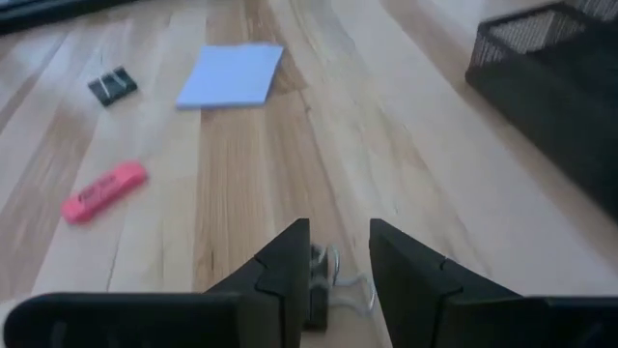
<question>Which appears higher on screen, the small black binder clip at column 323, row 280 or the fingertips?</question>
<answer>In the photo, the fingertips appear higher than the small black binder clip at column 323, row 280.</answer>
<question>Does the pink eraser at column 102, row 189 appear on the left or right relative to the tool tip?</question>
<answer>Left, I think.</answer>
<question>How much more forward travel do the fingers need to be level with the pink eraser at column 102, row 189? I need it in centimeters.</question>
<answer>7.9 cm in the pointing direction.</answer>
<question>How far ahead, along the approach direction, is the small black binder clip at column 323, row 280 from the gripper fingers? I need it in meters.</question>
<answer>Approximately 0.015 m.</answer>
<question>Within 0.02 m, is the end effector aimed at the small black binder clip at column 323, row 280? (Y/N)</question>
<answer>N</answer>
